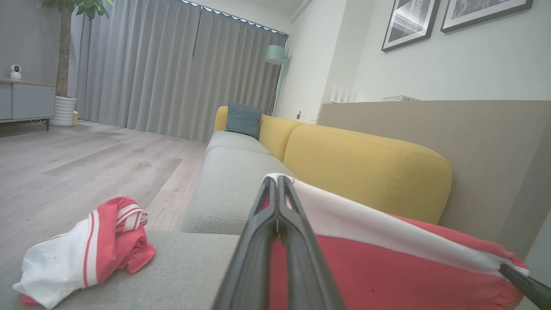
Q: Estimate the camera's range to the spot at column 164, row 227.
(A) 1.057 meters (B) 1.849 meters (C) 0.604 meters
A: (A) 1.057 meters
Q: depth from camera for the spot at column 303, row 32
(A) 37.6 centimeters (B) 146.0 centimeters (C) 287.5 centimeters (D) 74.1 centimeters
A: (C) 287.5 centimeters
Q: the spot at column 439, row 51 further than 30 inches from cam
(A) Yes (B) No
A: (A) Yes
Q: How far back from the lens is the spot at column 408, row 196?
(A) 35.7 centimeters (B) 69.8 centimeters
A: (B) 69.8 centimeters
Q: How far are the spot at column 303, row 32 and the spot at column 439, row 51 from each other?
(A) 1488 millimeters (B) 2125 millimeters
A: (B) 2125 millimeters
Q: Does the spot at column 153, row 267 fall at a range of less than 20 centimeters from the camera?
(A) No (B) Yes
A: (A) No
